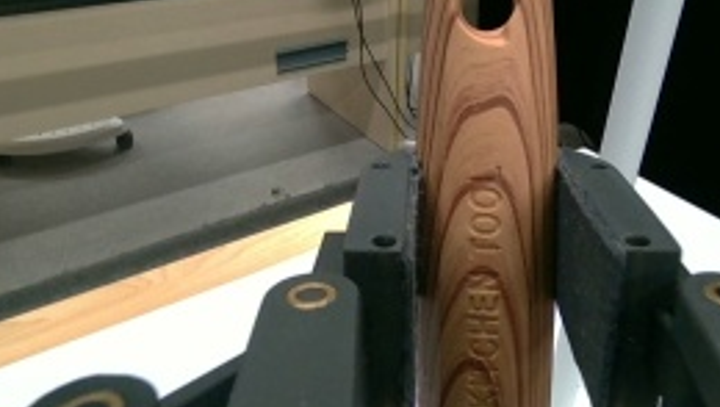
I need the actual distance from the point at [702, 181] to the wooden handle near [488, 178], not the on-screen one. Give it in cm. Roughly is fine. Say it as you would aloud. one hundred forty-six centimetres
What margin of depth does the point at [198, 153] have over the point at [231, 56]? Give it in cm. Roughly is fine. Say it as you would aloud. forty-five centimetres
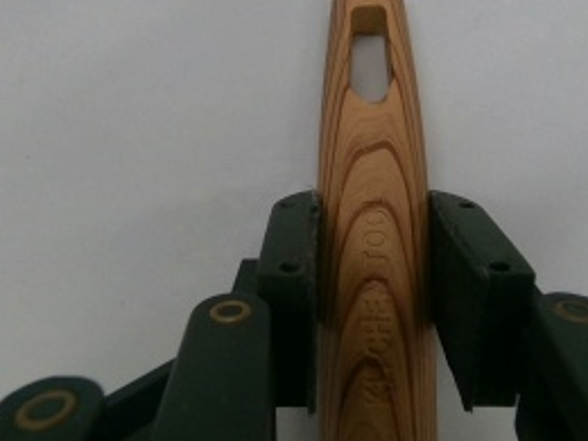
I need the actual distance from the wooden utensil handle near [374, 148] to the point at [365, 252], not the on-screen one. Give it in cm. Roughly is fine. Say it as you would aloud. two centimetres
